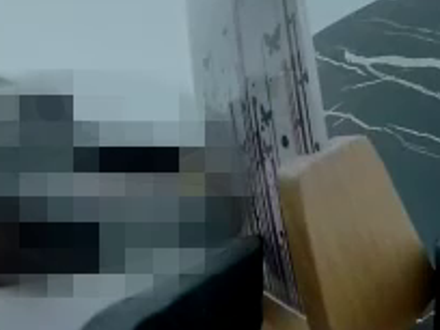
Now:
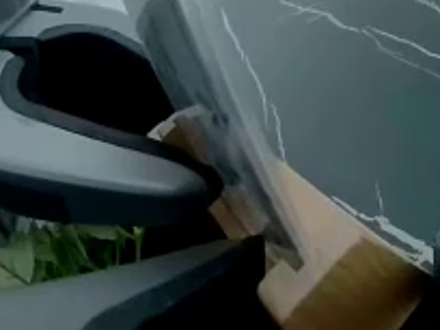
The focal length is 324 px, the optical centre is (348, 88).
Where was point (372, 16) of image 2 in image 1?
[389, 113]
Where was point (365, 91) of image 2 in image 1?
[402, 186]
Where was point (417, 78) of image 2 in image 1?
out of view
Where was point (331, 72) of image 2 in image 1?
hidden
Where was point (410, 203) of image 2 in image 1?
out of view
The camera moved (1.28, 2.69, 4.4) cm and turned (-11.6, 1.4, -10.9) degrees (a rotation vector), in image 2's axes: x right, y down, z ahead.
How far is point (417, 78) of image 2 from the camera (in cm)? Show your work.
Match in image 1: out of view, so can't triangulate
Depth ≈ 18.1 cm
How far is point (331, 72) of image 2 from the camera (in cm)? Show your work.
Match in image 1: hidden, so can't triangulate
Depth ≈ 21.8 cm
